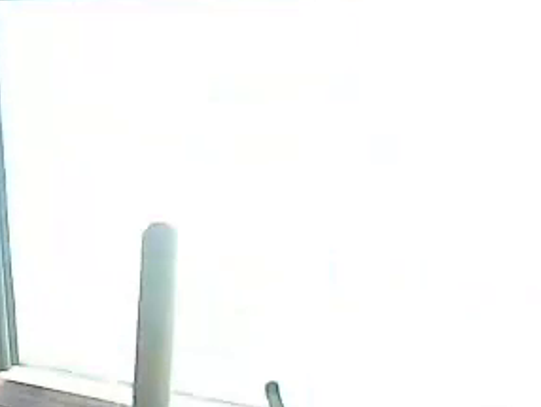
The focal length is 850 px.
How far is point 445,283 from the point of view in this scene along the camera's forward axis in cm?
73.9

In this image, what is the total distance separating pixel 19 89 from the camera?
0.819 meters

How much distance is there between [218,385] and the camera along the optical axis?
0.828 meters

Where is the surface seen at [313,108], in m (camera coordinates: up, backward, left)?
(0.080, -0.746, -0.036)

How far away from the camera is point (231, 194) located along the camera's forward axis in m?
0.781

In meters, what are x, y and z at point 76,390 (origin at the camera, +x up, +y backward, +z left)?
(-0.192, -0.852, 0.199)

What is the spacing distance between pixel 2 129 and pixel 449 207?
0.433 metres

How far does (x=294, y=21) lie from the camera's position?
0.737 metres

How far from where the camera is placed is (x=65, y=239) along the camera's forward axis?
2.761 ft

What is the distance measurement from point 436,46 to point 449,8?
2.9cm

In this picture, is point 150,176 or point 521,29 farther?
point 150,176

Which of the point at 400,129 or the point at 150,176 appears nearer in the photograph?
the point at 400,129

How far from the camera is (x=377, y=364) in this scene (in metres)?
0.773

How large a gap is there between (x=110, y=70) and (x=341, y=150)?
0.225m

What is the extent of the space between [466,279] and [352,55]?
0.209m

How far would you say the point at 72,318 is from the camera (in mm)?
862

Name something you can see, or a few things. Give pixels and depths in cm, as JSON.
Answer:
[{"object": "wooden chopstick", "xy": [154, 328], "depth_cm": 12.2}]

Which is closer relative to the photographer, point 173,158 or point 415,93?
point 415,93
